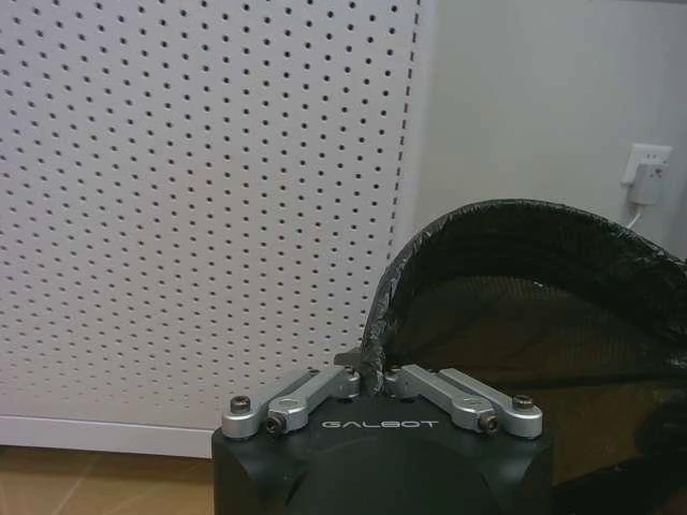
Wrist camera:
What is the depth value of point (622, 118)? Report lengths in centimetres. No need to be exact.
84 centimetres
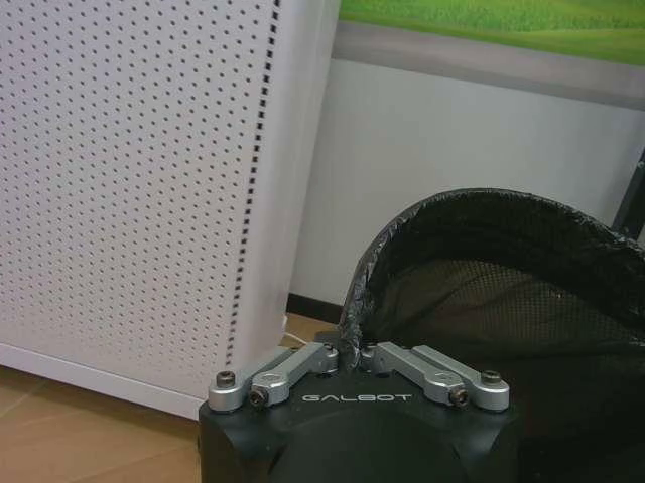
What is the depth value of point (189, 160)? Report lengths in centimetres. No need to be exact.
51 centimetres
